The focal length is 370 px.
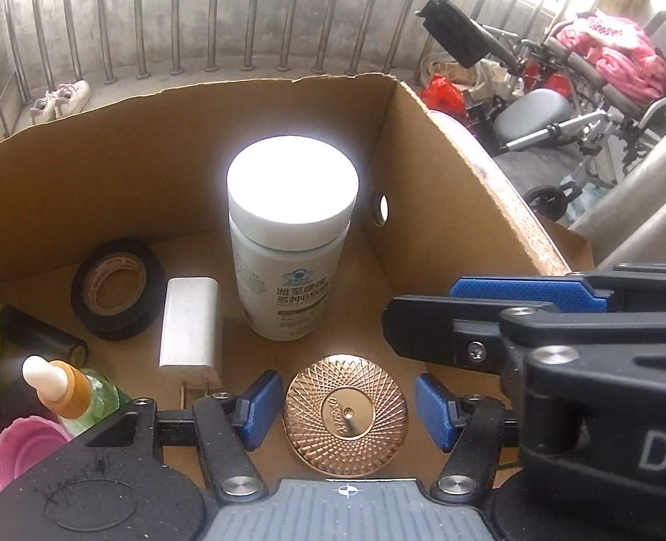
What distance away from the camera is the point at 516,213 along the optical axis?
315 mm

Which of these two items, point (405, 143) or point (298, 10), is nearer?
point (405, 143)

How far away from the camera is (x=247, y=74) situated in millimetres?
1225

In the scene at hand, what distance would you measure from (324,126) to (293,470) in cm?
19.7

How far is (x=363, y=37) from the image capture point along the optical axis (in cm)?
124.1

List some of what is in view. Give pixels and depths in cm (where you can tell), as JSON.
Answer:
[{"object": "copper-lidded jar", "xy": [345, 413]}, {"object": "cardboard box", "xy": [428, 163], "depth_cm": 18.8}, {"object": "white bottle", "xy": [292, 244], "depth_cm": 14.4}]

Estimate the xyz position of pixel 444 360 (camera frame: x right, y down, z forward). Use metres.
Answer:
(0.028, 0.022, 0.088)

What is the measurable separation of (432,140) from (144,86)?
4.468ft

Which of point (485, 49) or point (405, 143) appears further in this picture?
point (485, 49)

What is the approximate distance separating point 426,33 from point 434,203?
4.741 ft

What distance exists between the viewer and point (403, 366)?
0.212 metres

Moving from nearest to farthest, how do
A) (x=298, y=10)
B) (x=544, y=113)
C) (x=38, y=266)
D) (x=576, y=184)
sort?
1. (x=38, y=266)
2. (x=544, y=113)
3. (x=576, y=184)
4. (x=298, y=10)

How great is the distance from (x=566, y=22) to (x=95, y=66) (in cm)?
171.7

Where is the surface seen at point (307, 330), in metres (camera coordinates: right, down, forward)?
(-0.015, 0.035, 0.212)

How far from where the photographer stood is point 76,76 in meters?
1.068

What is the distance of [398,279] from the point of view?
0.791ft

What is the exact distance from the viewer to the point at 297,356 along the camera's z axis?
0.208 metres

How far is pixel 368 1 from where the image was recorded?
1.108 metres
